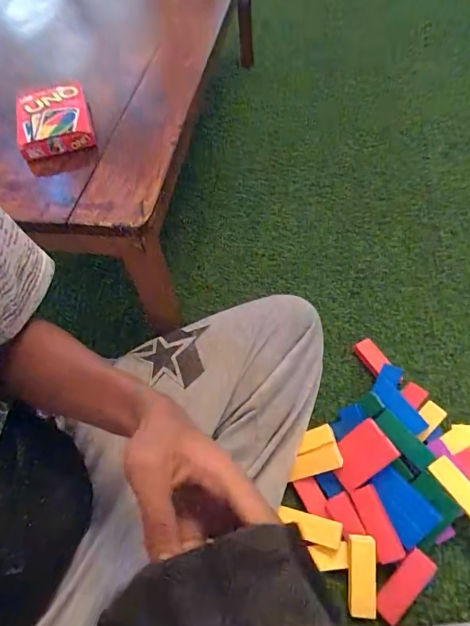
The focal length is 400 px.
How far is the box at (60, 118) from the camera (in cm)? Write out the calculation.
Edges: (16, 130), (90, 113)
True span: about 10.0 cm
Span in pixels = sqrt((90 - 16)^2 + (130 - 113)^2) = 76 px
Depth = focal length * true span / span in pixels = 400 * 10.0 / 76 = 52.6 cm
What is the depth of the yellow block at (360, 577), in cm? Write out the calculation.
Edges: (362, 535), (361, 618)
True span: about 10.2 cm
Span in pixels = sqrt((362 - 361)^2 + (618 - 535)^2) = 83 px
Depth = focal length * true span / span in pixels = 400 * 10.2 / 83 = 49.2 cm
